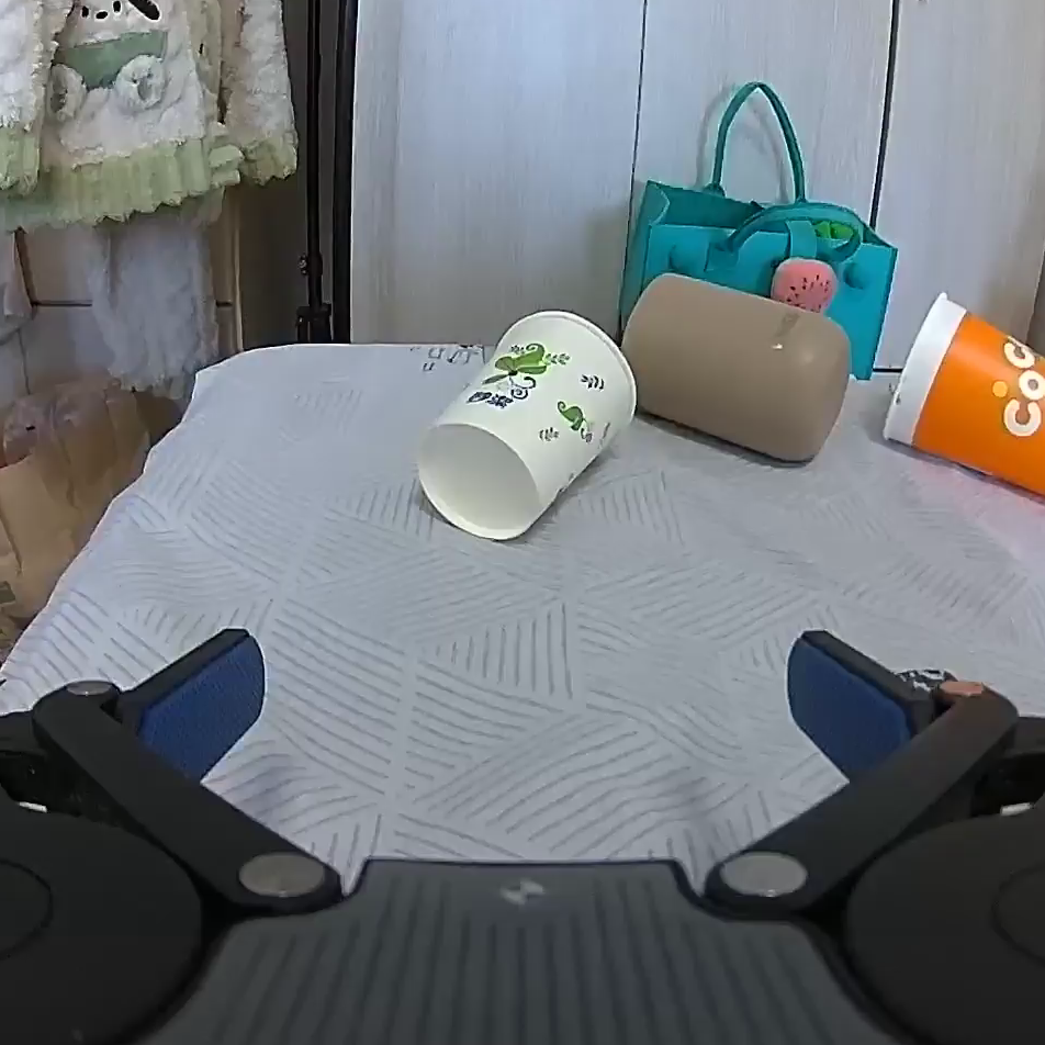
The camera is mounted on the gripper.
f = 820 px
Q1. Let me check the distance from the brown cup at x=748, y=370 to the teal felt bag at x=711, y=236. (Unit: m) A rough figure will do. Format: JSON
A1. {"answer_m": 0.48}

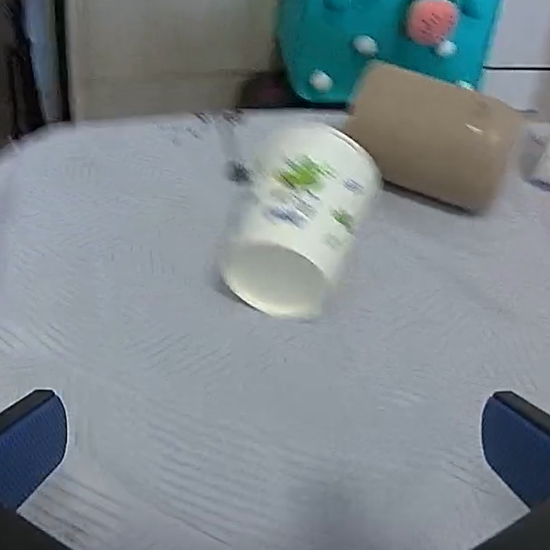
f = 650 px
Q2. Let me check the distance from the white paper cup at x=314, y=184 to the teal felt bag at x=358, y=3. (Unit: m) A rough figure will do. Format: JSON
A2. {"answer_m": 0.57}

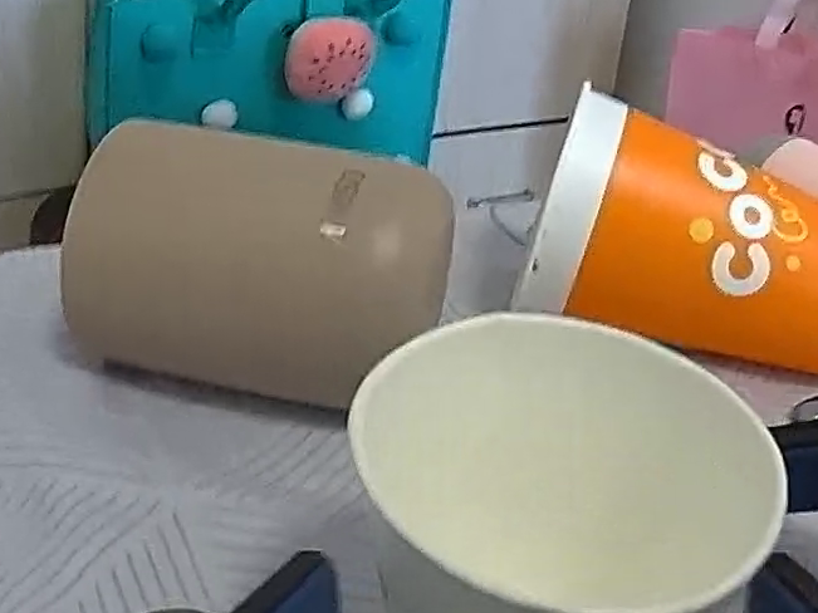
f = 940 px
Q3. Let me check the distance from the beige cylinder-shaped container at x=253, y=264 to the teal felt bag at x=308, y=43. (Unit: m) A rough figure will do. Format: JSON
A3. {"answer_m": 0.49}

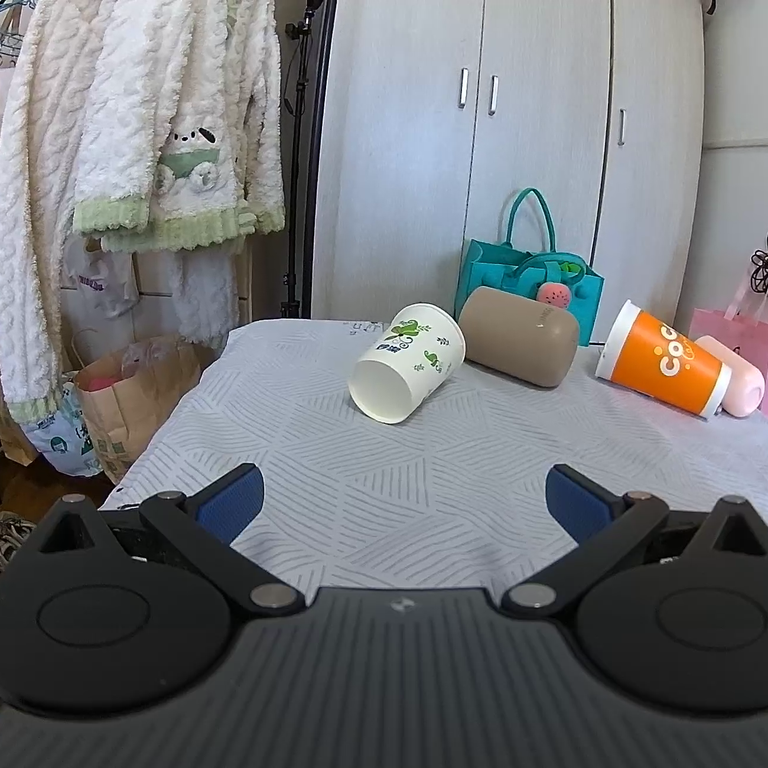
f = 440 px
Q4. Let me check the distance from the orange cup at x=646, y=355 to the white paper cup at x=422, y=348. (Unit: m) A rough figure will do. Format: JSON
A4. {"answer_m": 0.23}

